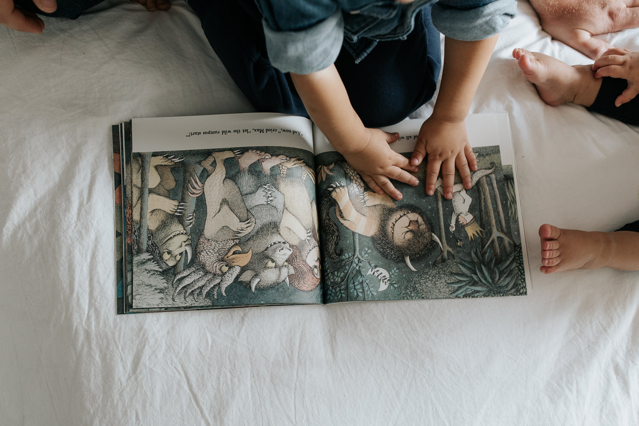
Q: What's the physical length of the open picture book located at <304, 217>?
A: 503mm
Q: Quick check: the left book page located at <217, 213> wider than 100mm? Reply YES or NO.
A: YES
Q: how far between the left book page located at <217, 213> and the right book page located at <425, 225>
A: 259mm
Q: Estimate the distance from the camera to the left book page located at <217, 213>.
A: 630mm
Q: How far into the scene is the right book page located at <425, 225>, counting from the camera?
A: 638mm
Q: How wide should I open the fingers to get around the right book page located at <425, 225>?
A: 249mm
